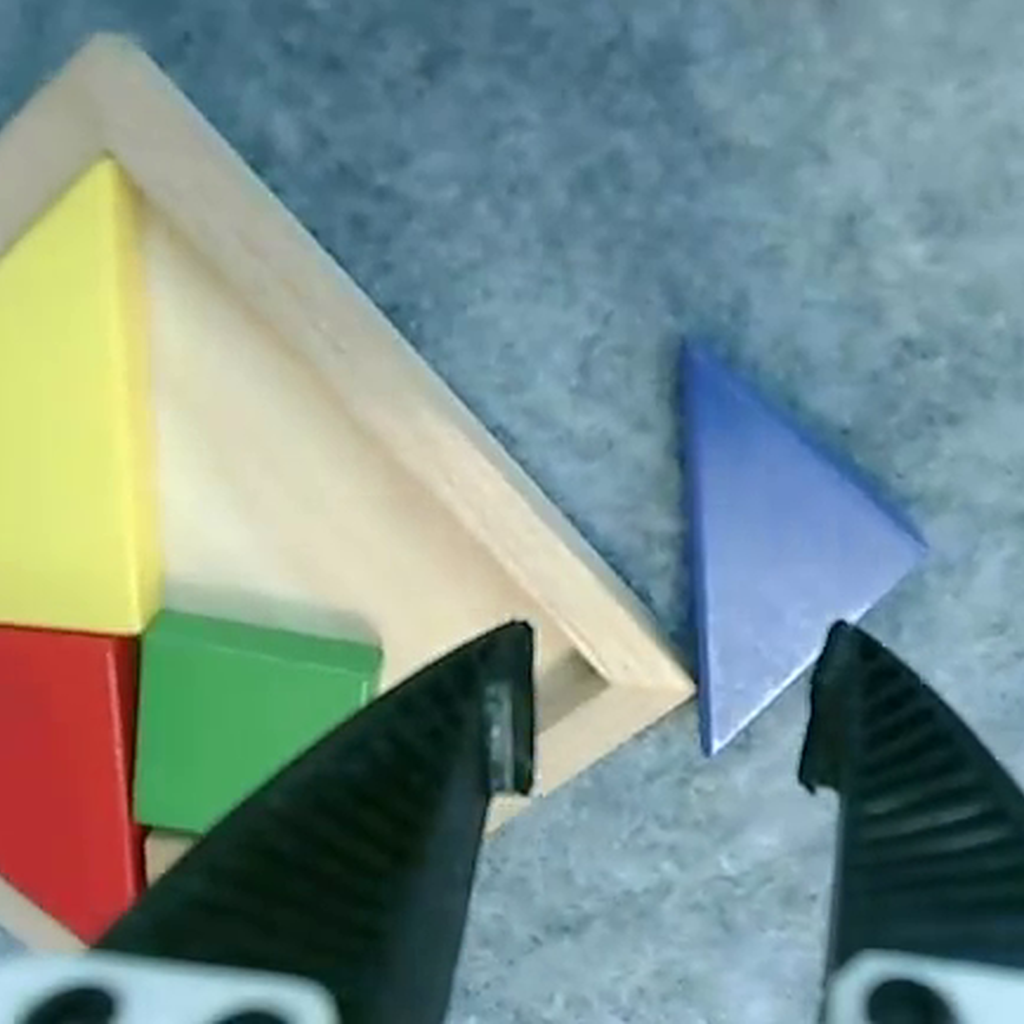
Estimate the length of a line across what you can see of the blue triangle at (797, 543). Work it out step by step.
Physical span: about 3.3 cm
Edge pixels: (691, 550), (920, 537)
Span in the image = sqrt((920 - 691)^2 + (550 - 537)^2) = 229 px
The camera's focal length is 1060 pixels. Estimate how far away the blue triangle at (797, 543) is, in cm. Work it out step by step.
Distance from the camera = focal length * physical span / span in the image = 1060 * 3.3 / 229 = 15.3 cm
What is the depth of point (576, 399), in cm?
15.5
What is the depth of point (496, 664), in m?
0.114
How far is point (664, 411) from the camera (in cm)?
15.6
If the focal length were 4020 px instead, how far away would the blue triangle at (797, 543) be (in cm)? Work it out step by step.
Distance from the camera = focal length * physical span / span in the image = 4020 * 3.3 / 229 = 57.9 cm
